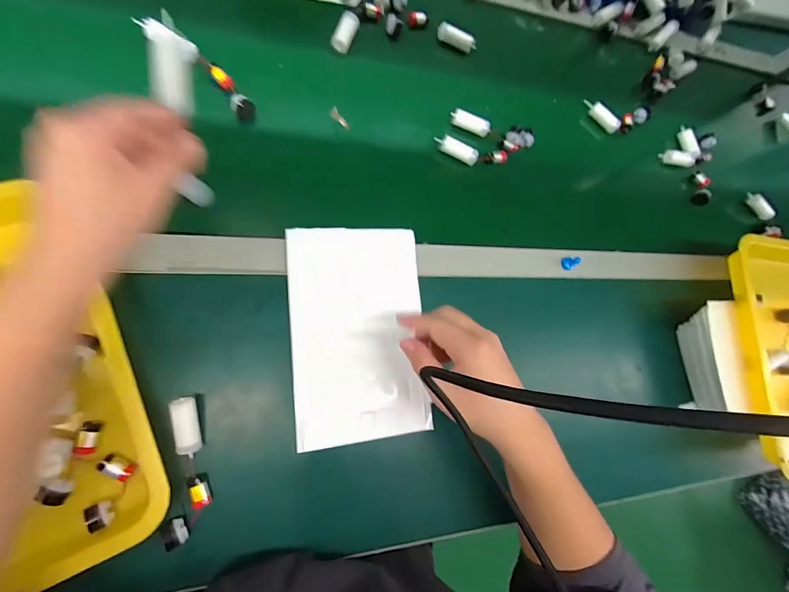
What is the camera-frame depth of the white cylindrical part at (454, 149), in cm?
48.6
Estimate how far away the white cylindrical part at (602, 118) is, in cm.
57.4
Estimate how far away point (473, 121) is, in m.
0.484
